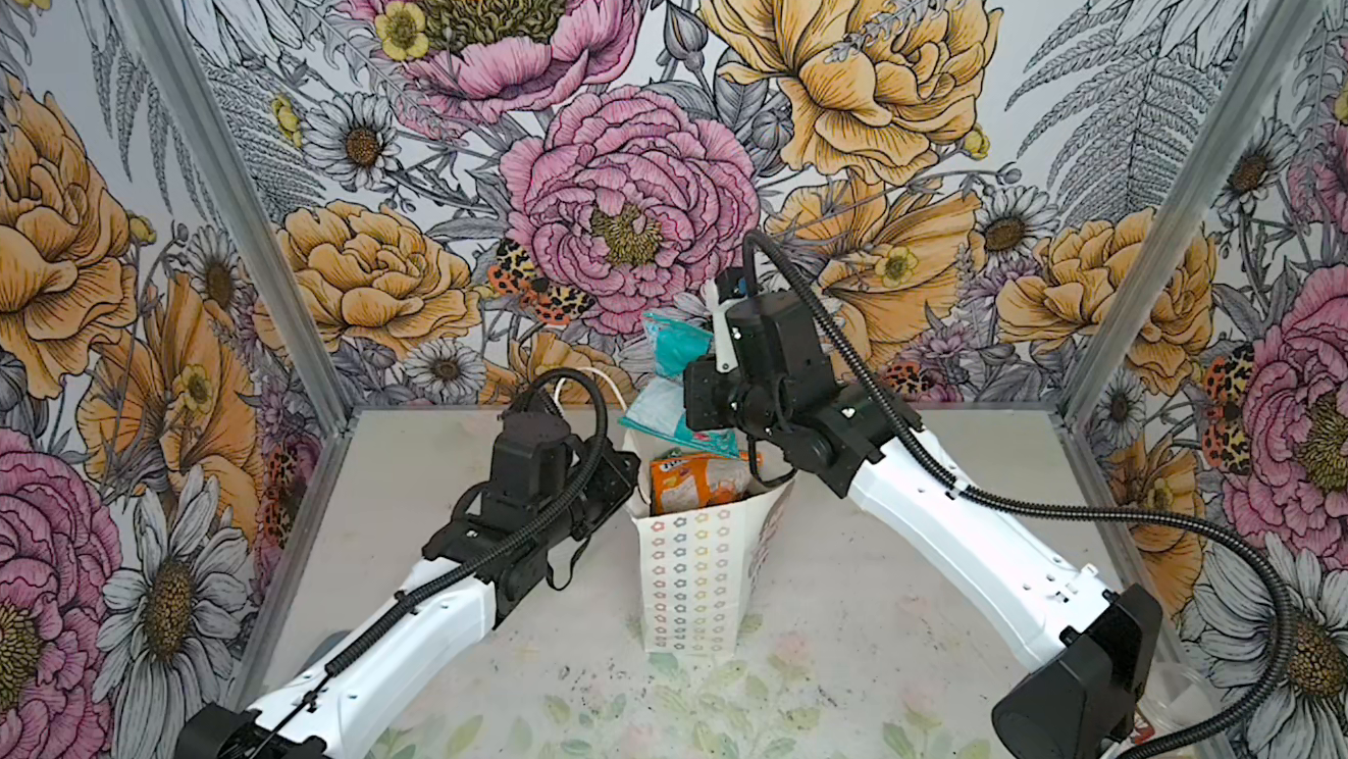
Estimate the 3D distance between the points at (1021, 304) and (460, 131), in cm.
80.5
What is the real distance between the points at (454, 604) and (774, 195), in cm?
69.7
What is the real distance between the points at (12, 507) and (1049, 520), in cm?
83.1
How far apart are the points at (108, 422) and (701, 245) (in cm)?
71.0
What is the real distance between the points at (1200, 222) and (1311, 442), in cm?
32.9
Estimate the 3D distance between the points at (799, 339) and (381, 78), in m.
0.631
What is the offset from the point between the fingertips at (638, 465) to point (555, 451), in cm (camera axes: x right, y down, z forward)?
-6.0, -0.8, -19.8
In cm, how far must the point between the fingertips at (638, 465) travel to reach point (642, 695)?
29.1
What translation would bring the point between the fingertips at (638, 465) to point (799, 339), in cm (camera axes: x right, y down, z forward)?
13.6, -9.3, -24.4
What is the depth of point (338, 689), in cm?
47.7
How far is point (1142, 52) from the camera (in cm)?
87.3
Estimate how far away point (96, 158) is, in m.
0.758
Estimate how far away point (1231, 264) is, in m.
0.935
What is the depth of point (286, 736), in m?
0.443
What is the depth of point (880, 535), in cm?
110.1
